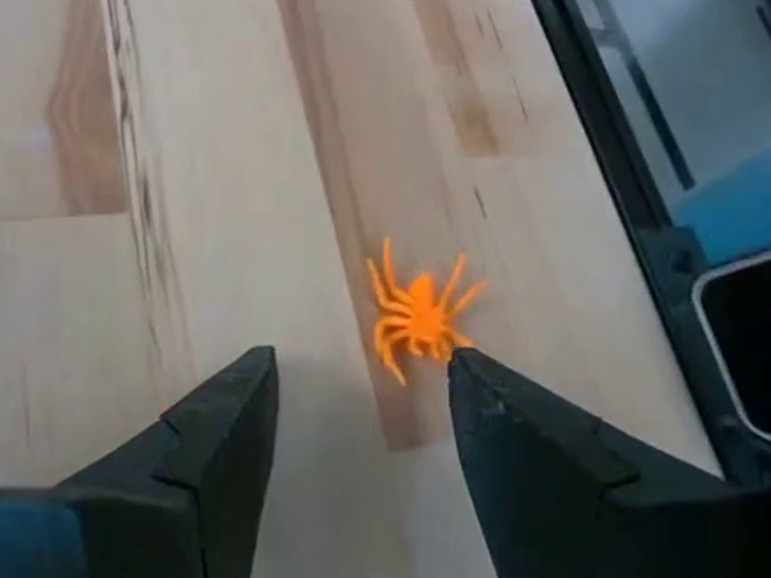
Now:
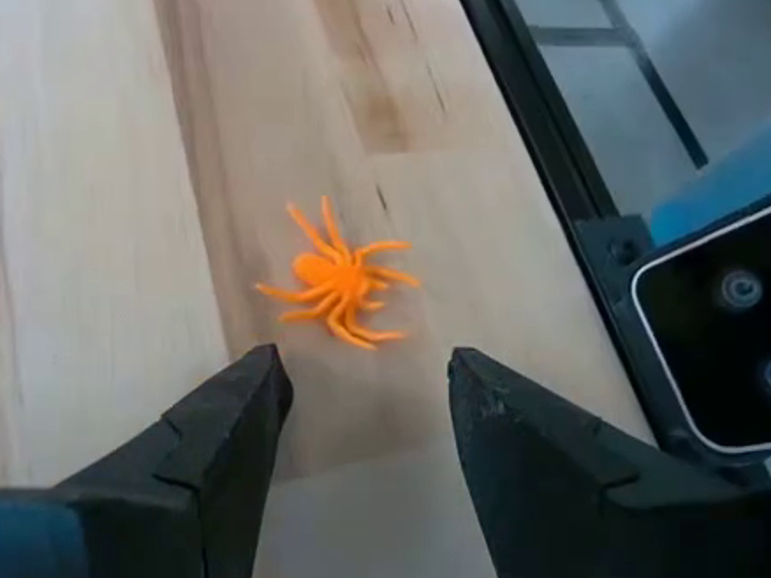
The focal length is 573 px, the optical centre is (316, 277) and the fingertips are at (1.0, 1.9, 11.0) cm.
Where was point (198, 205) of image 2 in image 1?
[328, 200]
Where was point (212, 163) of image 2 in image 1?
[338, 160]
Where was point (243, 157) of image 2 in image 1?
[364, 156]
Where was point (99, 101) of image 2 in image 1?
[238, 95]
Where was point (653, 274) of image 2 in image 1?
[716, 284]
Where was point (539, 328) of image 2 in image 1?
[609, 324]
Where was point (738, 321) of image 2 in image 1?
out of view
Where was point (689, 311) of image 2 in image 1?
[744, 317]
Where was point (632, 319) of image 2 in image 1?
[691, 322]
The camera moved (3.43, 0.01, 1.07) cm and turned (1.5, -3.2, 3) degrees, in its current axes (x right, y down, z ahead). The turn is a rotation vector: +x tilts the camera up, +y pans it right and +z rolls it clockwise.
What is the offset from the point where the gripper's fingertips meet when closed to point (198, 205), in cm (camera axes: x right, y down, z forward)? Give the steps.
Same point in image 1: (328, 200)
Lens distortion: small
With the camera's turn undone = (328, 200) rotated by (-1.5, 3.2, -3) degrees = (356, 214)
Parallax in x = 356 - 198 = 158 px
Pixels from centre = 356 - 316 = 40 px
Depth = (focal length · move right - pixels from centre · move ahead) / parallax = (573 · 3.43 - 40 · 1.07) / 158 = (1965.39 - 42.8) / 158 = 1922.59 / 158 = 12.2 cm
Right of the camera = (x - centre x) · depth / focal length = (198 - 316) · 12.2 / 573 = -2.5 cm
Down from the camera = (y - centre y) · depth / focal length = (205 - 277) · 12.2 / 573 = -1.5 cm
Offset = (right, down, depth) - fingertips = (-2.5, -1.5, 12.2) - (1.0, 1.9, 11.0) = (-3.5, -3.4, 1.2) cm
Between the fingers? no
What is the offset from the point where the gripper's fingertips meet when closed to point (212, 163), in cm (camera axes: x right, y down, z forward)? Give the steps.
Same point in image 1: (338, 160)
Lens distortion: small
With the camera's turn undone = (338, 160) rotated by (-1.5, 3.2, -3) degrees = (364, 173)
Parallax in x = 364 - 212 = 152 px
Pixels from centre = 364 - 316 = 48 px
Depth = (focal length · move right - pixels from centre · move ahead) / parallax = (573 · 3.43 - 48 · 1.07) / 152 = (1965.39 - 51.36) / 152 = 1914.03 / 152 = 12.6 cm
Right of the camera = (x - centre x) · depth / focal length = (212 - 316) · 12.6 / 573 = -2.3 cm
Down from the camera = (y - centre y) · depth / focal length = (163 - 277) · 12.6 / 573 = -2.5 cm
Offset = (right, down, depth) - fingertips = (-2.3, -2.5, 12.6) - (1.0, 1.9, 11.0) = (-3.3, -4.4, 1.6) cm
Between the fingers? no
